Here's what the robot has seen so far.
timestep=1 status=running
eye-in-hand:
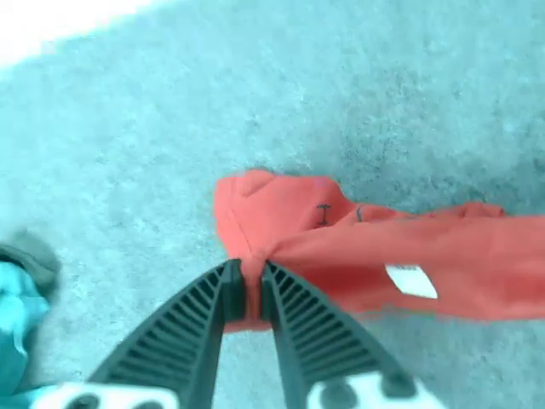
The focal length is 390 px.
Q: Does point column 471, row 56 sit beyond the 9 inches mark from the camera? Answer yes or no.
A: Yes
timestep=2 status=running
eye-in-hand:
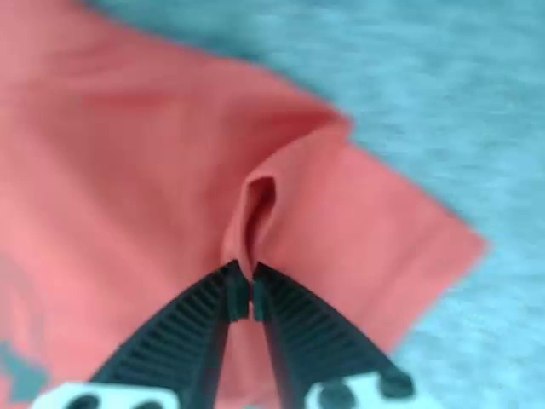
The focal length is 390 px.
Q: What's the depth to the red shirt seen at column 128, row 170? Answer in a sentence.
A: The picture puts the red shirt seen at column 128, row 170 at a depth of 5.8 inches.
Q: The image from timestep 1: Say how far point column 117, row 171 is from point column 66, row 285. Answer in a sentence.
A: In the real scene, point column 117, row 171 and point column 66, row 285 are separated by 4.1 inches, point to point.
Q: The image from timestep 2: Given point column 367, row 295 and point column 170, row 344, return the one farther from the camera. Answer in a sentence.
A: For point column 367, row 295 versus point column 170, row 344, the deeper object is point column 367, row 295.
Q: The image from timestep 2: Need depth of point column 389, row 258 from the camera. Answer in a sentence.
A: Judging by eye, point column 389, row 258 is 5.6 inches from the camera.
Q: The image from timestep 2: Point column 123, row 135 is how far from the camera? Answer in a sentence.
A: From the lens, point column 123, row 135 is about 5.6 inches away.
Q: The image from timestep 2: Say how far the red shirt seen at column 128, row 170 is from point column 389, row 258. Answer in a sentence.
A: distance from the red shirt seen at column 128, row 170 to point column 389, row 258 is roughly 4.0 inches
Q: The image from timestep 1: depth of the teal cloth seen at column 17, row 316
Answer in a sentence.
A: The camera sees the teal cloth seen at column 17, row 316 at a depth of 11.7 inches.
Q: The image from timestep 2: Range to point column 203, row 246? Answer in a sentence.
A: Point column 203, row 246 appears at a camera distance of 5.9 inches.
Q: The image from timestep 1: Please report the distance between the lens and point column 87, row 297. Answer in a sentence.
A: Seen from the camera, point column 87, row 297 lies at a depth of 12.6 inches.
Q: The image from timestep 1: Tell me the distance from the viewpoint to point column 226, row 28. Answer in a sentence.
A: The z-distance from the camera to point column 226, row 28 is 13.4 inches.
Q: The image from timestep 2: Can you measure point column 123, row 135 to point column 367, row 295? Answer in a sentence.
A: distance from point column 123, row 135 to point column 367, row 295 is roughly 4.3 inches
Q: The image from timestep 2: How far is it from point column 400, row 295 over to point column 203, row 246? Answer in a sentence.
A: Between point column 400, row 295 and point column 203, row 246, the distance is 3.0 inches.
